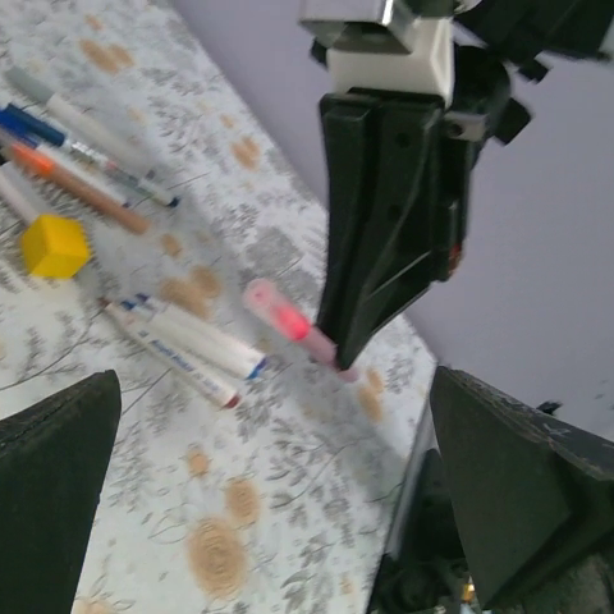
- the yellow cap near (51, 239) along-axis offset from the jaw tips (meters): 0.140
- fingertips → the pink highlighter near (266, 303) (meters): 0.073
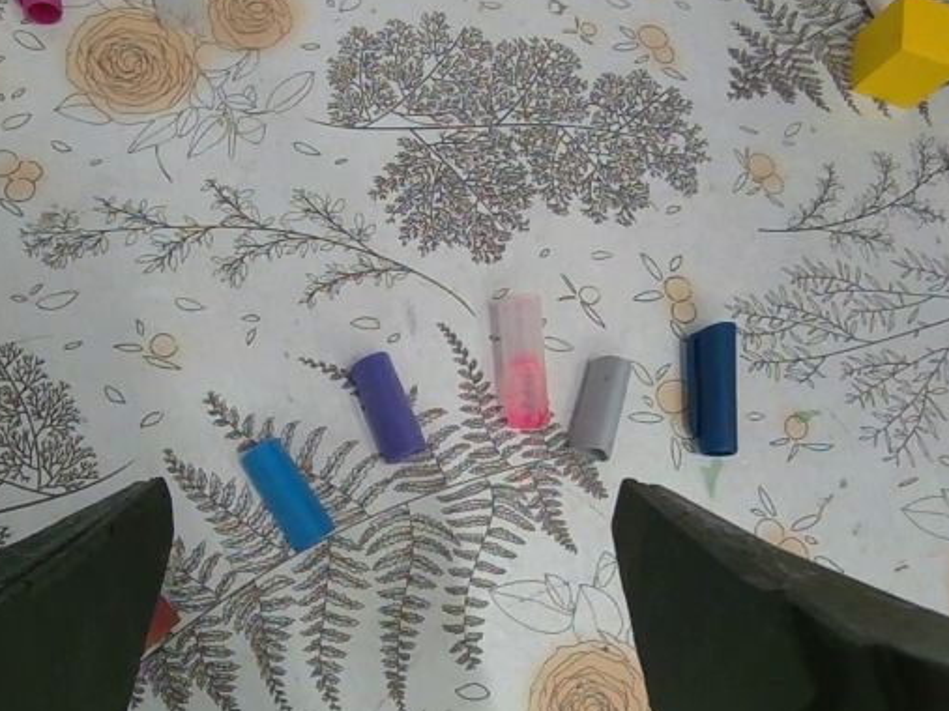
- the yellow cube near (910, 45) along-axis offset from the jaw tips (meters): 0.189
- fingertips → the blue cap near (292, 504) (meters): 0.073
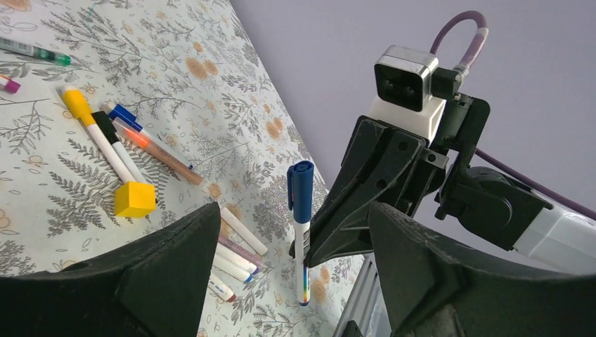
- the yellow cube near (135, 193) along-axis offset from the jaw tips (meters): 0.077
- fingertips → the blue cap near (301, 171) (meters): 0.024
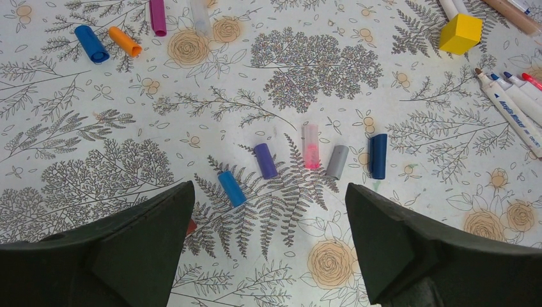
- the yellow cube near (461, 31) along-axis offset from the jaw tips (meters): 0.180
- fingertips → the blue cap near (96, 52) (meters): 0.214
